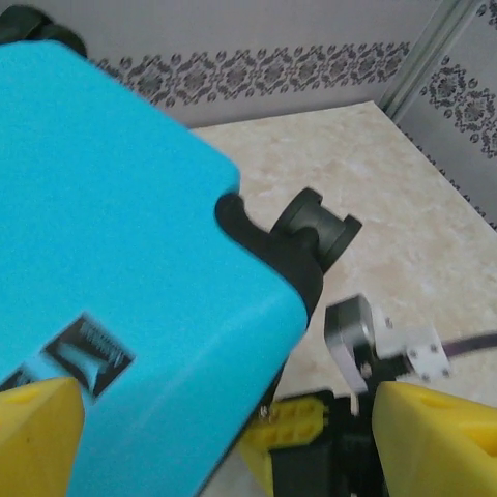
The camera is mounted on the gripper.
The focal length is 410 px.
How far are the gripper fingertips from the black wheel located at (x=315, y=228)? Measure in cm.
Around 15.6 centimeters
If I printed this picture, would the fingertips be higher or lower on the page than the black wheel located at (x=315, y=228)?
Lower
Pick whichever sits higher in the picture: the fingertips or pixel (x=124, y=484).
The fingertips
